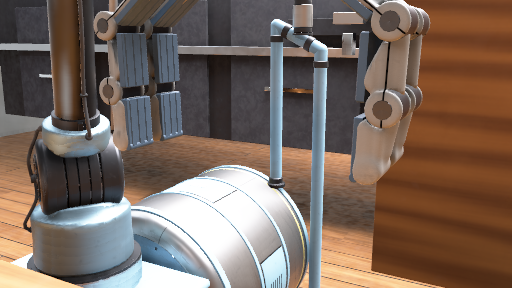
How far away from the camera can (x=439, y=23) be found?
1.959 feet

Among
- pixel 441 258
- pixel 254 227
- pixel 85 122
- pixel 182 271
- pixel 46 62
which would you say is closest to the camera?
pixel 441 258

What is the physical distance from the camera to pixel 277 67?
4.025ft

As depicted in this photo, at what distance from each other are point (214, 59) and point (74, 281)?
2.096 meters

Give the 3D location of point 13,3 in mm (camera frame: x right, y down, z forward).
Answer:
(-1754, -1016, 3486)

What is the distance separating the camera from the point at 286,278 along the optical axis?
1200mm

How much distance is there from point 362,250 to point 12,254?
175.3 cm

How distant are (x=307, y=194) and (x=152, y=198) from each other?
2.301 m

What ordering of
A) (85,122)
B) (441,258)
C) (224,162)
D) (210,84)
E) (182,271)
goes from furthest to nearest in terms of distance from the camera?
1. (224,162)
2. (210,84)
3. (182,271)
4. (85,122)
5. (441,258)

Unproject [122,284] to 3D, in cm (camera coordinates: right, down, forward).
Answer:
(-23.3, 24.5, 84.2)

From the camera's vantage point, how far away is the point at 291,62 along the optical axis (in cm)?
250.8

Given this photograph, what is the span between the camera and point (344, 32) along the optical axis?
230.5cm

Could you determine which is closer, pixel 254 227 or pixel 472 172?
pixel 472 172

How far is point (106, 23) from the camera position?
24.8 centimetres

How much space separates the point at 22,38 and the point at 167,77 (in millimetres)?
3640

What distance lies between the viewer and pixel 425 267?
0.662m

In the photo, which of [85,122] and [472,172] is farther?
[85,122]

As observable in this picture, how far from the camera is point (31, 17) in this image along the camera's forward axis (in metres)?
3.374

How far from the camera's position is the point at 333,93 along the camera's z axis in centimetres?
243.1

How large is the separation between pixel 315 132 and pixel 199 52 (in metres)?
1.663

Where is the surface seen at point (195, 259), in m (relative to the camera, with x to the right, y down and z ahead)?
(-0.120, 0.229, 0.957)

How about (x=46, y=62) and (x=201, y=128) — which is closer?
(x=201, y=128)

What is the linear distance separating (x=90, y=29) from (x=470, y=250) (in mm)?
631
